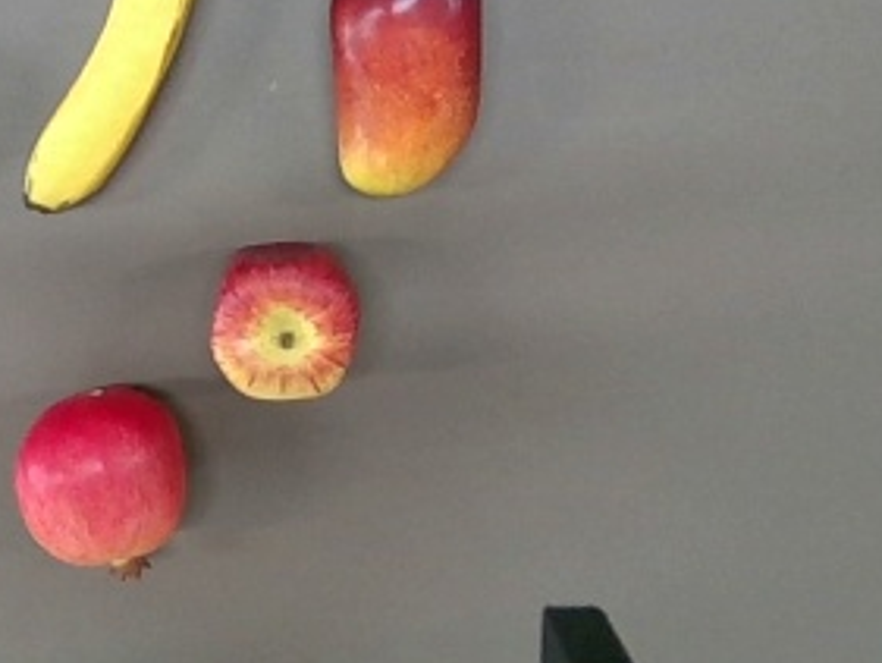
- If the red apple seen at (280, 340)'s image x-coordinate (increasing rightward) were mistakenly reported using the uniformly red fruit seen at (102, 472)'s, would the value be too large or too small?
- Too small.
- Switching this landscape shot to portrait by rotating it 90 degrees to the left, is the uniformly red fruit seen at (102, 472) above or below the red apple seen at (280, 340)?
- Below.
